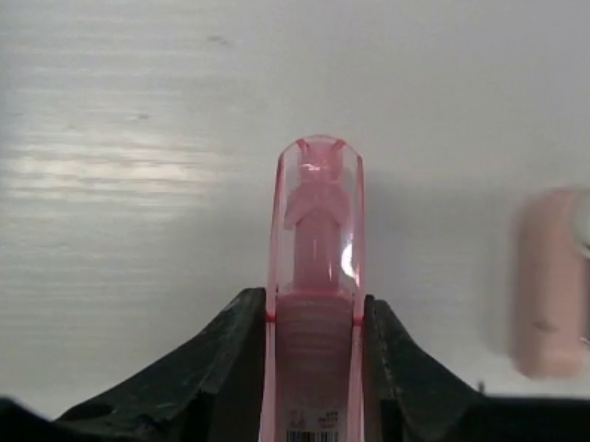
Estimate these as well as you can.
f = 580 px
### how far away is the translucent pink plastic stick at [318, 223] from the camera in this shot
The range from the camera to the translucent pink plastic stick at [318, 223] is 13.6cm.

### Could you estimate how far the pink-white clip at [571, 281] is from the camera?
From where the picture was taken, the pink-white clip at [571, 281] is about 17.7cm away.

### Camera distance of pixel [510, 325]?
The distance from the camera to pixel [510, 325] comes out to 19.7cm.

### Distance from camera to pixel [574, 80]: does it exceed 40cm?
No

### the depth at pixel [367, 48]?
The estimated depth of pixel [367, 48] from the camera is 18.9cm.

